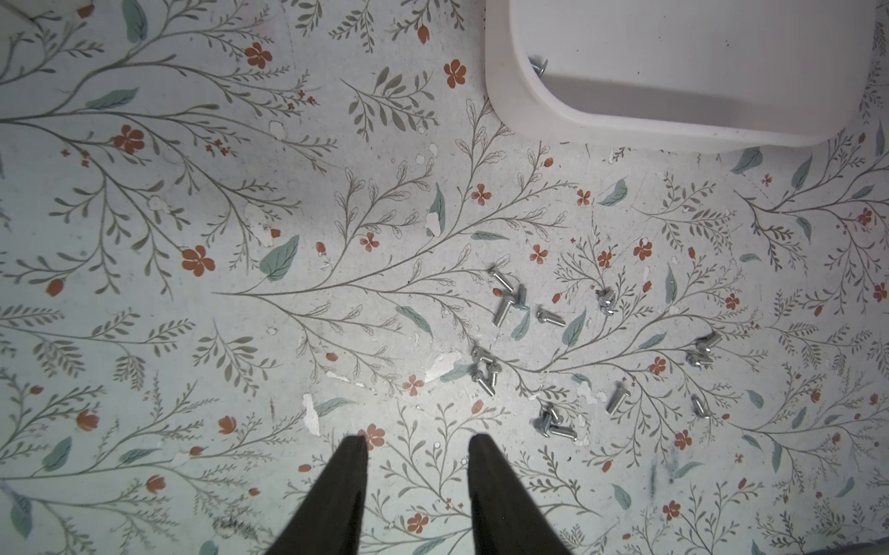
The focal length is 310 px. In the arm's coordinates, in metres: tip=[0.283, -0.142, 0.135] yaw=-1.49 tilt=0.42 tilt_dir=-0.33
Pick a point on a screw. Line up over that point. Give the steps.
Screw: pixel (622, 394)
Spot straight below the gripper: (393, 335)
Error right in the image ≈ 0.187 m
Error up in the image ≈ -0.055 m
Image right, in the arm's axes = (cos(yaw), sin(yaw)) = (cos(-1.49), sin(-1.49)) = (0.081, -0.997)
Image up, in the arm's axes = (-sin(yaw), cos(yaw)) = (0.997, 0.081)
Move = error right × image right + error up × image up = 0.187 × (0.081, -0.997) + (-0.055) × (0.997, 0.081) = (-0.040, -0.191) m
New position = tip + move = (0.283, -0.142) + (-0.040, -0.191) = (0.243, -0.333) m
Length of the move = √((-0.040)² + (-0.191)²) = 0.195 m
Already lined up (within 0.02 m)? 0.195 ≥ 0.02, so no
